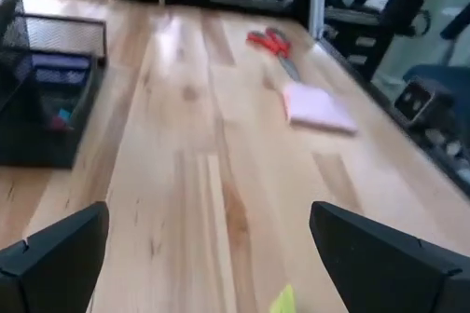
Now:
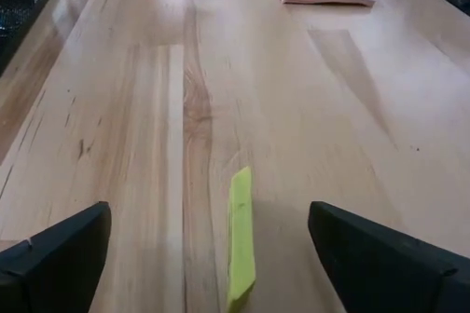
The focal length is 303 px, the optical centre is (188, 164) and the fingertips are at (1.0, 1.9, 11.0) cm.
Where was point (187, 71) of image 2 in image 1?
[224, 182]
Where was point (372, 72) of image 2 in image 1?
[360, 197]
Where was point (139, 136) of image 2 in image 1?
[196, 240]
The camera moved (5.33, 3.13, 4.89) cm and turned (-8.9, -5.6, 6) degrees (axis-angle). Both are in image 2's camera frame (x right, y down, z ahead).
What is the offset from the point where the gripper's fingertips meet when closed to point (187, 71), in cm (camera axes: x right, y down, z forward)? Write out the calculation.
Same point in image 1: (224, 182)
Lens distortion: small
With the camera's turn undone = (224, 182) rotated by (8.9, 5.6, -6) degrees = (254, 129)
Parallax in x = 254 − 187 = 67 px
Pixels from centre = 254 − 188 = 66 px
Depth = (focal length × move right − pixels from centre × move ahead) / parallax = (303 × 5.33 − 66 × 4.89) / 67 = (1614.99 − 322.74) / 67 = 1292.25 / 67 = 19.3 cm
Right of the camera = (x − centre x) × depth / focal length = (187 − 188) × 19.3 / 303 = -0.1 cm
Down from the camera = (y − centre y) × depth / focal length = (71 − 164) × 19.3 / 303 = -5.9 cm
From the fingertips = (right, down, depth) − fingertips = (-0.1, -5.9, 19.3) − (1.0, 1.9, 11.0) = (-1.1, -7.8, 8.3) cm
Between the fingers? no
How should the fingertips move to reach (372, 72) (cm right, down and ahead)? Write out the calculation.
Same point in image 1: (360, 197)
Lens distortion: small
With the camera's turn undone = (360, 197) rotated by (8.9, 5.6, -6) degrees = (402, 130)
Parallax in y = 130 − 72 = 58 px
Pixels from centre = 130 − 164 = -34 px
Depth = (focal length × move down − pixels from centre × move ahead) / parallax = (303 × 3.13 − (-34) × 4.89) / 58 = (948.39 − (-166.26)) / 58 = 1114.65 / 58 = 19.2 cm
Right of the camera = (x − centre x) × depth / focal length = (372 − 188) × 19.2 / 303 = 11.7 cm
Down from the camera = (y − centre y) × depth / focal length = (72 − 164) × 19.2 / 303 = -5.8 cm
From the fingertips = (right, down, depth) − fingertips = (11.7, -5.8, 19.2) − (1.0, 1.9, 11.0) = (10.7, -7.7, 8.2) cm
Between the fingers? no
